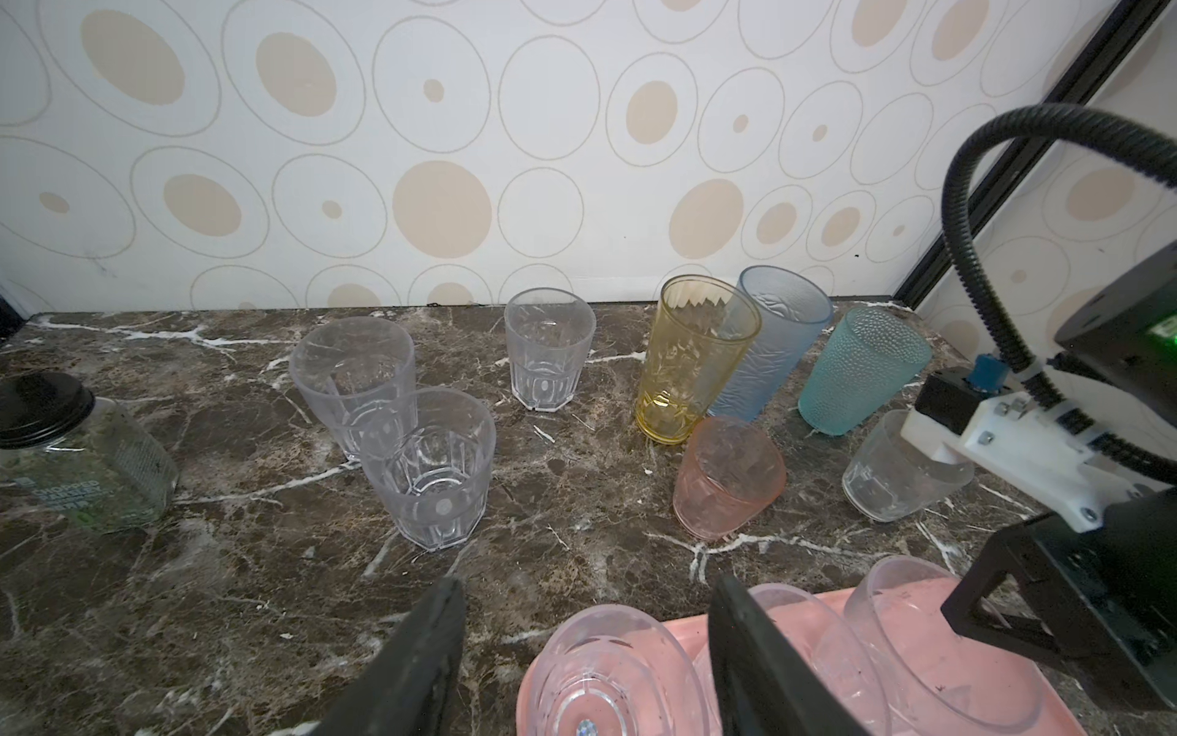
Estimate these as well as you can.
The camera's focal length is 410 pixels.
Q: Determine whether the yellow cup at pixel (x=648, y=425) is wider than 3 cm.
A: yes
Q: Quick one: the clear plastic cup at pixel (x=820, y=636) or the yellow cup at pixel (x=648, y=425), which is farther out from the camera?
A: yellow cup
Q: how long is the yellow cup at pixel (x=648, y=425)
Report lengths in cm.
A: 14.8
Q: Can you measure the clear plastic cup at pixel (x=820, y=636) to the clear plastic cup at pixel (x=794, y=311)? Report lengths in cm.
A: 24.8
